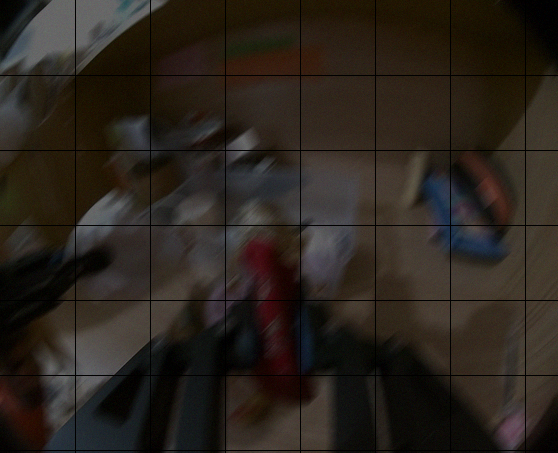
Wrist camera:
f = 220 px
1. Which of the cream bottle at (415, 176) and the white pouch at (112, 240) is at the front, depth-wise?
The white pouch.
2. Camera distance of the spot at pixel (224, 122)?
0.394 m.
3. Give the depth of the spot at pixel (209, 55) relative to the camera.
0.312 m.
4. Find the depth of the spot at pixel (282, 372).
0.066 m.
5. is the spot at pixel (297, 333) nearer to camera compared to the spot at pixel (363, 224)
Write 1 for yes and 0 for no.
1
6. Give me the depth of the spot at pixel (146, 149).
0.285 m.
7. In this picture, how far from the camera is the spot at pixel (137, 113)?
0.417 m.
